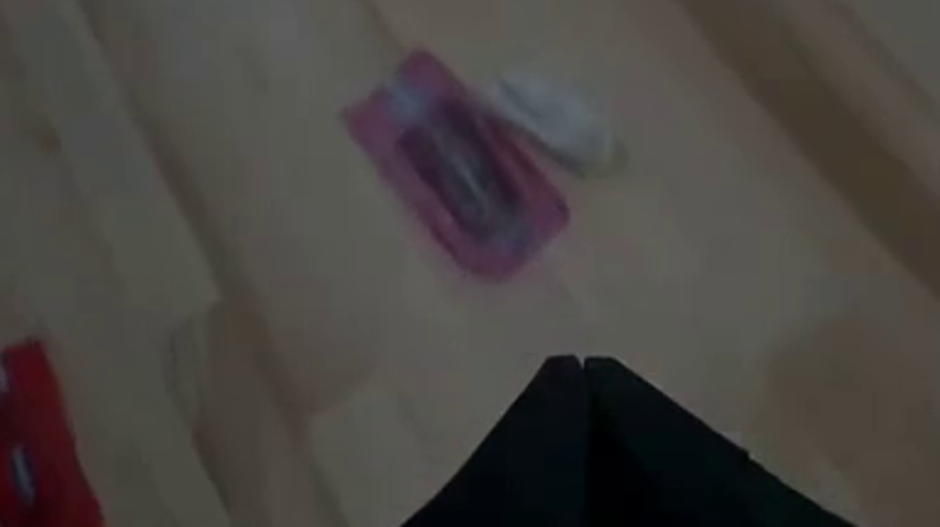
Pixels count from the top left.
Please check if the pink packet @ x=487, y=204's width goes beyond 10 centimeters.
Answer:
no
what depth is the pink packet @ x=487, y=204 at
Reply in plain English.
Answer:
From where the picture was taken, the pink packet @ x=487, y=204 is about 13.9 inches away.
